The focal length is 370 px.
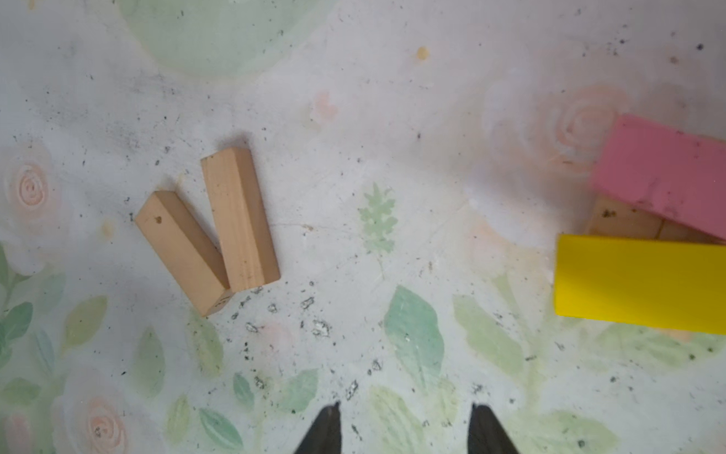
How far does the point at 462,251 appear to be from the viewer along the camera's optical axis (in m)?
0.184

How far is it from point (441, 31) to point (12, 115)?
329 millimetres

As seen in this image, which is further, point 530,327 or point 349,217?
point 349,217

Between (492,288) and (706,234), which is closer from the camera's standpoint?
(706,234)

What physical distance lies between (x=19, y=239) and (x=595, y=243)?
39.8 centimetres

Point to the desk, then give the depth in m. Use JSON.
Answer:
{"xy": [401, 94], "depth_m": 0.190}

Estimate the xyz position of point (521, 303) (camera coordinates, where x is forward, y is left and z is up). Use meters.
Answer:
(0.175, -0.078, -0.035)

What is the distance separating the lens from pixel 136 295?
27.6 centimetres

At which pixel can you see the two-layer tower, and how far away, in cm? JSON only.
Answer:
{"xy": [688, 185], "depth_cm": 12.1}

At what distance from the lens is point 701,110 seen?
13.9 centimetres

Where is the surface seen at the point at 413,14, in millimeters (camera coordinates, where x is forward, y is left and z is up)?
(184, -27, 102)

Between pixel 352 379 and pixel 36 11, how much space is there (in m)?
0.331

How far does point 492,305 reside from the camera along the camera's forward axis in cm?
18.0

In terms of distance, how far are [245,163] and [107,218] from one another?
5.00 inches

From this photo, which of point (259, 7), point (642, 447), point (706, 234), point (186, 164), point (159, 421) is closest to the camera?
point (706, 234)

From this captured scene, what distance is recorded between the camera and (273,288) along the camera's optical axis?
0.231m

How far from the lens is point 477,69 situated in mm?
174

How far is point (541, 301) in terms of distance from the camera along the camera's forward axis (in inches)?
6.74

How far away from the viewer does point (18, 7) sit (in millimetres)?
299
